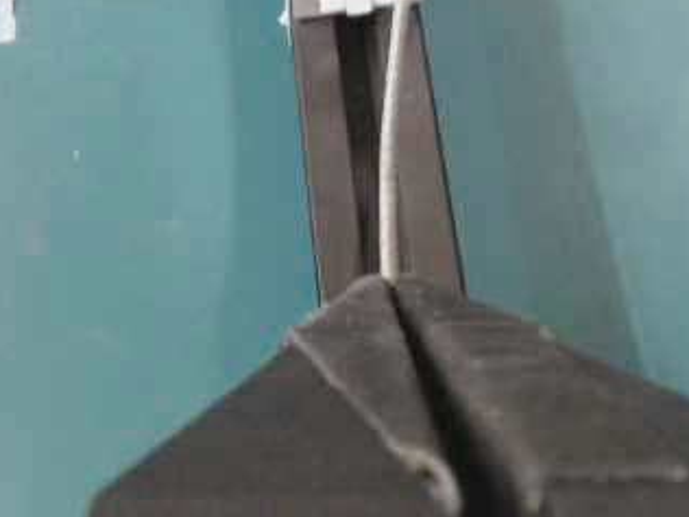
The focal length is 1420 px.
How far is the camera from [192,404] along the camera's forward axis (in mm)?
226

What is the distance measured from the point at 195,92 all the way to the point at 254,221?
0.031 metres

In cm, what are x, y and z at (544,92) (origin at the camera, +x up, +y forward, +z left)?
(2.9, 25.2, -3.5)

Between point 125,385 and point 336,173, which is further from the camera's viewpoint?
point 125,385

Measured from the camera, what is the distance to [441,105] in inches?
9.93

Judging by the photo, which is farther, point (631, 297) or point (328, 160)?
point (631, 297)

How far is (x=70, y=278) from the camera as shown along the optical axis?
24.0 centimetres

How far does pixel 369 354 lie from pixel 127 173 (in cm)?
13.6

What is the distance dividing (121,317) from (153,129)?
1.51 inches

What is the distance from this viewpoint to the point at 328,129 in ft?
0.672

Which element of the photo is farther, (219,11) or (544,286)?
(219,11)

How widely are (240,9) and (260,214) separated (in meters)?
0.046

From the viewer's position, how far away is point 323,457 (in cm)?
9.4

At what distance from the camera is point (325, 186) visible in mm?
200

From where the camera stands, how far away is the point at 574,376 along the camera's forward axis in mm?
111

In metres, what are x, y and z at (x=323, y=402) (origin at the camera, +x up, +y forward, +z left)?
(-0.011, 0.108, 0.002)

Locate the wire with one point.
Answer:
(391, 149)

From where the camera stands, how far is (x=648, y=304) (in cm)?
22.9
